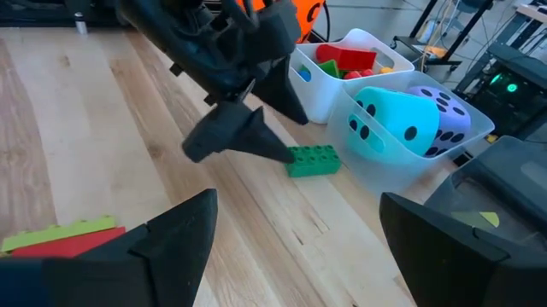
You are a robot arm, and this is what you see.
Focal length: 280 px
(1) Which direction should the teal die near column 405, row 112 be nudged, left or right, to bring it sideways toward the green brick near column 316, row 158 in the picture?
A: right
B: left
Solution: B
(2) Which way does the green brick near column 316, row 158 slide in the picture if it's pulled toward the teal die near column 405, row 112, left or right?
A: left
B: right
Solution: B
